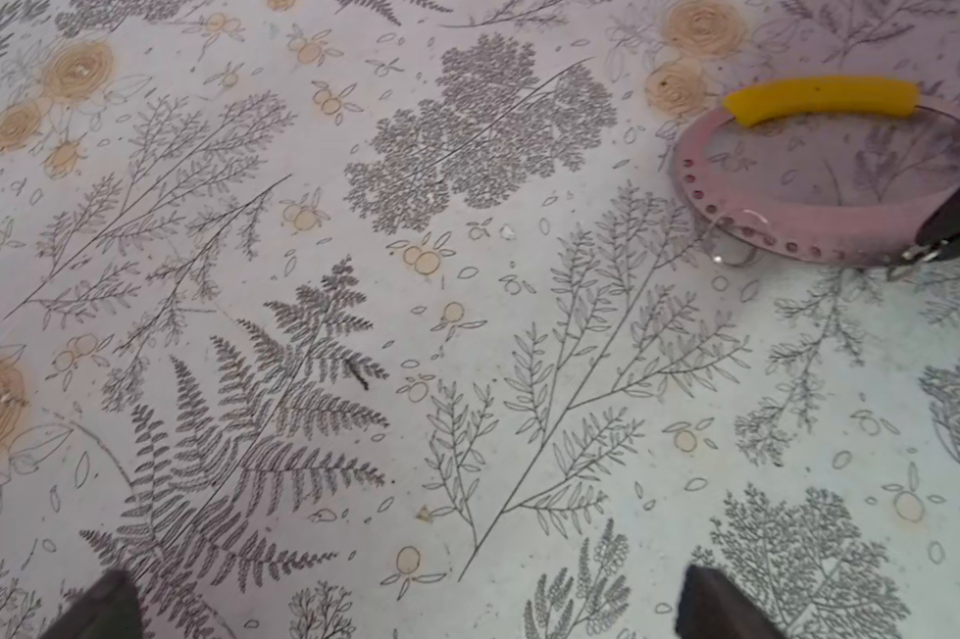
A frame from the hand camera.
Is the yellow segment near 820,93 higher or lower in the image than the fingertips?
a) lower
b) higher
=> b
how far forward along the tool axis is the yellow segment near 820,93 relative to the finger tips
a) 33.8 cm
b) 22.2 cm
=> b
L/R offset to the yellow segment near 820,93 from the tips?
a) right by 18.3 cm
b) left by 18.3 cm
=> a
